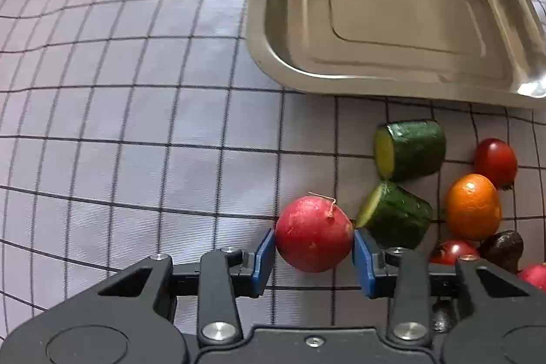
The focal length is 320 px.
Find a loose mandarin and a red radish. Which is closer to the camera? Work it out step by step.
Loose mandarin: pixel (472, 206), depth ≈ 17.5 cm
Red radish: pixel (314, 233), depth ≈ 14.5 cm
Compare the depths: 14.5 < 17.5
Answer: red radish
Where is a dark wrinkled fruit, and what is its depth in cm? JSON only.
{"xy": [501, 249], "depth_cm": 17.4}
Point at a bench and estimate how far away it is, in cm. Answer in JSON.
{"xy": [96, 120], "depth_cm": 18.7}
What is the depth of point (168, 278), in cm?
8.7
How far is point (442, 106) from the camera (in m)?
0.226
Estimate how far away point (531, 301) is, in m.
0.062
